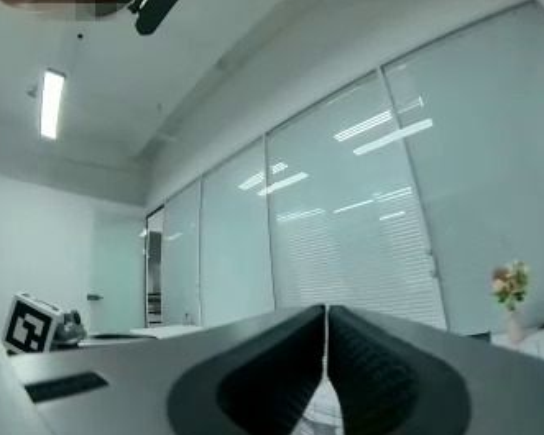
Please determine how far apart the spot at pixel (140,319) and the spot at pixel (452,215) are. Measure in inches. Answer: 169.8
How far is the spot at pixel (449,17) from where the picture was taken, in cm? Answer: 96.8
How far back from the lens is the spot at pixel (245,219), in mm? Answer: 2100
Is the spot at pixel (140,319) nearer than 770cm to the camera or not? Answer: yes
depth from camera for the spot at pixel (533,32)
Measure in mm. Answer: 610
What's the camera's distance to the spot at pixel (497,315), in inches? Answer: 30.4
